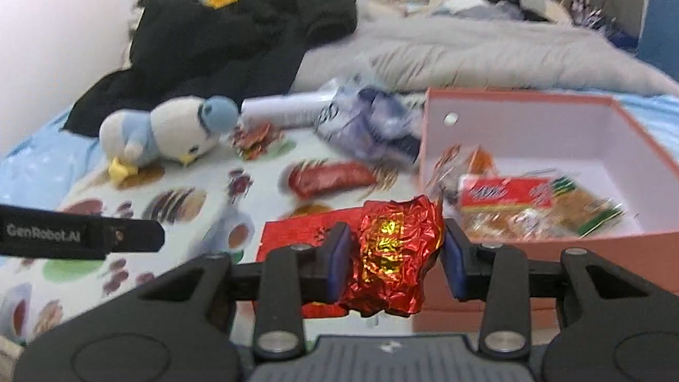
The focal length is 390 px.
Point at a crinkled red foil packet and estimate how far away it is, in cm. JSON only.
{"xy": [399, 237], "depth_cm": 12.9}
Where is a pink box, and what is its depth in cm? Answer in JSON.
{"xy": [668, 233], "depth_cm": 25.9}
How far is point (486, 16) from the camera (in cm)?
132.1
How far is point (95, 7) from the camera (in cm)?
136.0
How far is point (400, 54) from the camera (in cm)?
87.2
